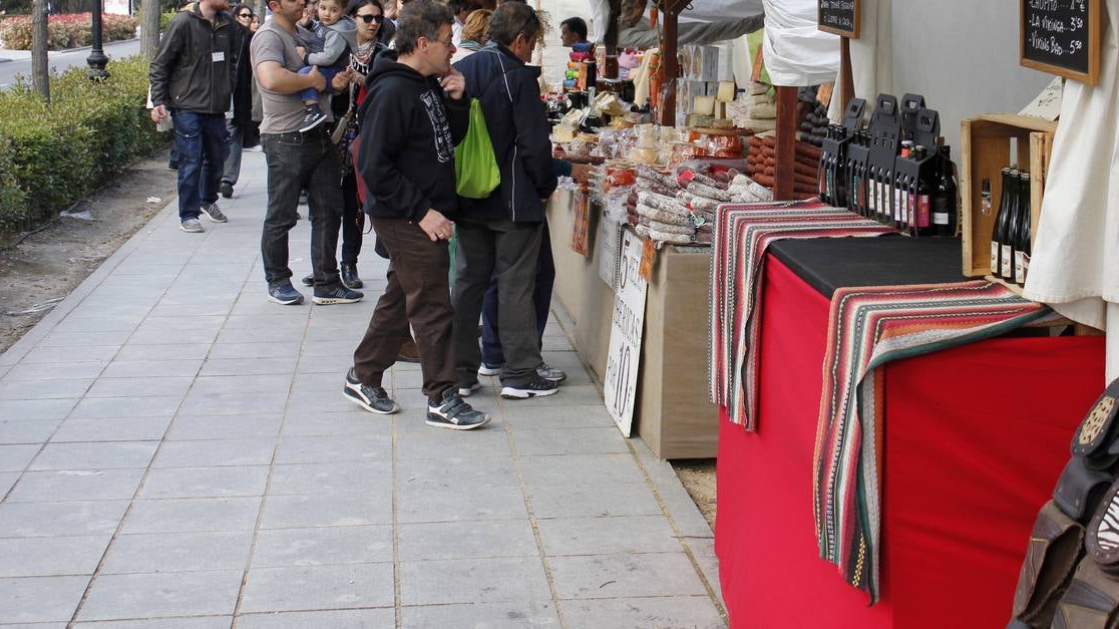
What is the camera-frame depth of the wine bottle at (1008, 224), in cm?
343.4
